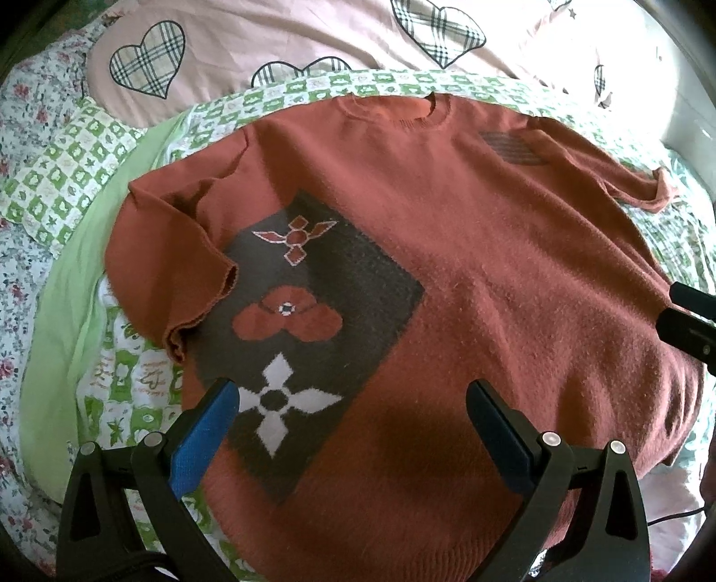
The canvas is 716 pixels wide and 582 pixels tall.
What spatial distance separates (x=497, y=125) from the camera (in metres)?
0.29

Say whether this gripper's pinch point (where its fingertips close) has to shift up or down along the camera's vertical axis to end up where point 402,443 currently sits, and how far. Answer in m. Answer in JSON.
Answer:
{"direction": "down", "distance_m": 0.039}

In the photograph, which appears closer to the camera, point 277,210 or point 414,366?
point 414,366

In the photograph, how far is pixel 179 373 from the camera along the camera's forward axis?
0.18m

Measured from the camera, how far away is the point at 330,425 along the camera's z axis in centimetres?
13.6

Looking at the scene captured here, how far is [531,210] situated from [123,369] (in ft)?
1.31

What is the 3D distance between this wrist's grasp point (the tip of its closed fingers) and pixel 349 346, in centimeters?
3.1

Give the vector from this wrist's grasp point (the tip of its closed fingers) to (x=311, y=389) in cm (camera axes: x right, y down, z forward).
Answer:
(-2.3, 1.4, 1.7)

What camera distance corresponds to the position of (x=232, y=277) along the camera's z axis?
0.19 m

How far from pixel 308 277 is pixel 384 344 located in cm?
7.2

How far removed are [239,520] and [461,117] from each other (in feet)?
1.57

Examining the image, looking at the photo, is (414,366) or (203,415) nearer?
(203,415)

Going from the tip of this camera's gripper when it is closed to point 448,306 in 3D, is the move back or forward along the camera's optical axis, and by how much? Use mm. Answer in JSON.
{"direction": "forward", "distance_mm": 36}

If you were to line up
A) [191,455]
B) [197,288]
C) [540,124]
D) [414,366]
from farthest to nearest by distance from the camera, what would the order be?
[540,124] > [197,288] > [414,366] > [191,455]

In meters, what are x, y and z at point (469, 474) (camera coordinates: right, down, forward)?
(0.062, 0.091, 0.116)

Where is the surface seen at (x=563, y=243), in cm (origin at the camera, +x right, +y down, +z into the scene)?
(18.2, -5.1, 18.5)

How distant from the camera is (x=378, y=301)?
17.5 centimetres

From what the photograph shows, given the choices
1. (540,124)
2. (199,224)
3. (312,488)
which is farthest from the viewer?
(540,124)

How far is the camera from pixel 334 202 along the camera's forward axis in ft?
0.75

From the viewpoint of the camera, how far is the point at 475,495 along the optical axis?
0.11 meters

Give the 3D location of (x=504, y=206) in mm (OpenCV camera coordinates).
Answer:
(139, -88, 217)

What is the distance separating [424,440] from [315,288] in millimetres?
117

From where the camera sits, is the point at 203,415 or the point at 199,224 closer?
the point at 203,415

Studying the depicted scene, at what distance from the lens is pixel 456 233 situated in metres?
0.20

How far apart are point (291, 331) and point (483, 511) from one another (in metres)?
0.16

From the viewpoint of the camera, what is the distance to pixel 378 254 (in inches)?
7.66

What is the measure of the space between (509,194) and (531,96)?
0.43 metres
